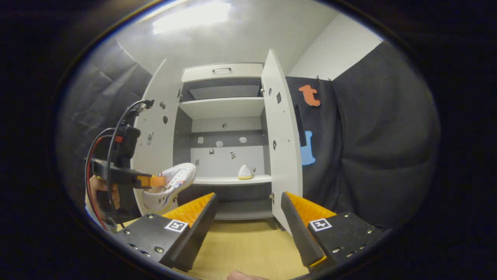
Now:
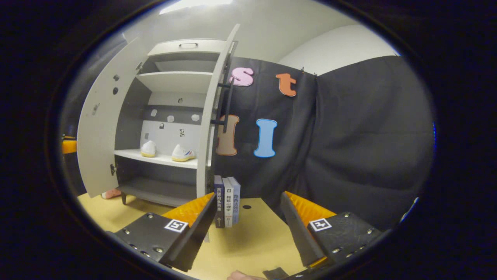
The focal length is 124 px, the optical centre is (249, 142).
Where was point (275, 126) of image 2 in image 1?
[311, 136]
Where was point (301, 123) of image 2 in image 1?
[331, 128]
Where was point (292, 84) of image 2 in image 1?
[314, 94]
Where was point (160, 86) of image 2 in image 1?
[202, 114]
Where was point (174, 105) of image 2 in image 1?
[219, 131]
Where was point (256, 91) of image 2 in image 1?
hidden
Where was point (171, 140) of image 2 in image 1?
[223, 163]
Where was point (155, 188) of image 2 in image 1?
[219, 208]
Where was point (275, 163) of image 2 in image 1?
[317, 168]
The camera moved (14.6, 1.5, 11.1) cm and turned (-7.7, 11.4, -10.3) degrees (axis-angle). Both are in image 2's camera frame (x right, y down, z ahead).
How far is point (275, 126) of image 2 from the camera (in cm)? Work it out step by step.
In image 1: (311, 136)
Lens distortion: too large to triangulate
Depth ≈ 93.9 cm
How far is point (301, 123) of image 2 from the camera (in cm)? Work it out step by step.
In image 1: (331, 128)
Lens distortion: too large to triangulate
Depth ≈ 95.1 cm
